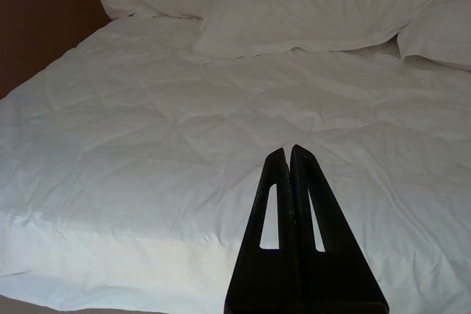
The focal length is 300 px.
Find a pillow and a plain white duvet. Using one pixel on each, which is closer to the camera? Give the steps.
Pillow: at (249, 27), depth ≈ 91.3 cm
Plain white duvet: at (116, 153), depth ≈ 60.7 cm
Compare the depths: 60.7 < 91.3
Closer: plain white duvet
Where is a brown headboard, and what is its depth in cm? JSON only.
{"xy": [21, 31], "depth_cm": 158.0}
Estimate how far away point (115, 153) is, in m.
0.61
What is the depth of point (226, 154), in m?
0.59
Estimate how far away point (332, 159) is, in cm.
58.2
